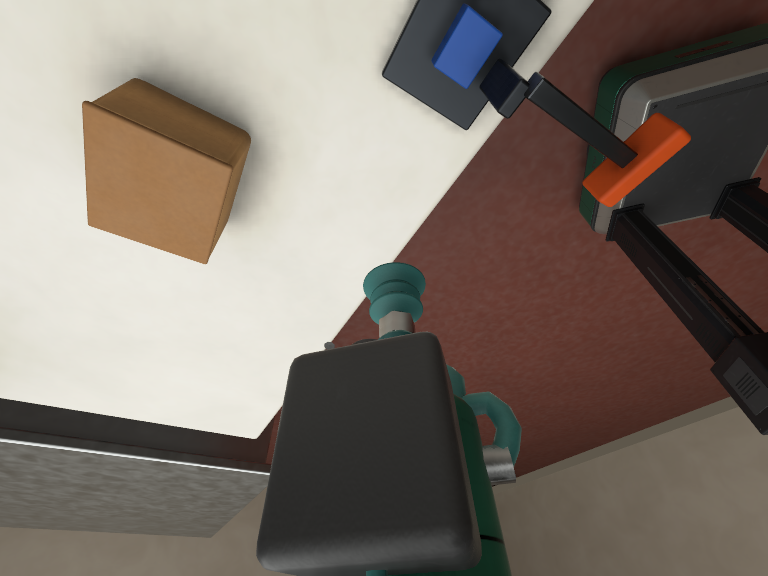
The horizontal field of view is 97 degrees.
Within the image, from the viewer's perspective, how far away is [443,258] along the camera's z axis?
5.440 feet

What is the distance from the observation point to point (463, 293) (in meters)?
1.841

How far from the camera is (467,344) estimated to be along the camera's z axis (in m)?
2.186

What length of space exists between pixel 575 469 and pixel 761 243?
153.52 inches

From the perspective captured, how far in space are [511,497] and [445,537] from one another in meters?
5.664

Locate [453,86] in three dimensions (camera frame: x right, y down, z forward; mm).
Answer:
(70, -204, 343)

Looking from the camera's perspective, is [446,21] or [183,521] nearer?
[446,21]

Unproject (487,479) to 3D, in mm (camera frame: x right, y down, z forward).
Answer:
(24, 44, 78)

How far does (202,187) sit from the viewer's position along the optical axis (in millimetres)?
333

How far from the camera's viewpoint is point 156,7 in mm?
302

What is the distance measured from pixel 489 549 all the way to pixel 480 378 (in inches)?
102.70

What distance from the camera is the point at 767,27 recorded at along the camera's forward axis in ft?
3.139

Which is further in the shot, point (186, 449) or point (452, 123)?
point (186, 449)

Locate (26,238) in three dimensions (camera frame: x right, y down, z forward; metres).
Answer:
(-0.498, -0.069, 0.473)

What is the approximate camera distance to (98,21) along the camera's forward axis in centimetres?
30.7

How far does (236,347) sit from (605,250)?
1712 mm

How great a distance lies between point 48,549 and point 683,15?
5284 millimetres

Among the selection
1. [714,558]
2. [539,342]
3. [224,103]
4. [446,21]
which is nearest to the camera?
[446,21]

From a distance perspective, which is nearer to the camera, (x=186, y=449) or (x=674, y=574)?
(x=186, y=449)

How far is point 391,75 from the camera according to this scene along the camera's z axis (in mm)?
334

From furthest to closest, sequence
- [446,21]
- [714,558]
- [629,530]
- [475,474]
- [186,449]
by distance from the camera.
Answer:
[629,530]
[714,558]
[186,449]
[446,21]
[475,474]

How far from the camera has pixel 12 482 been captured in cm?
124.8

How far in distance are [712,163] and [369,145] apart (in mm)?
1281
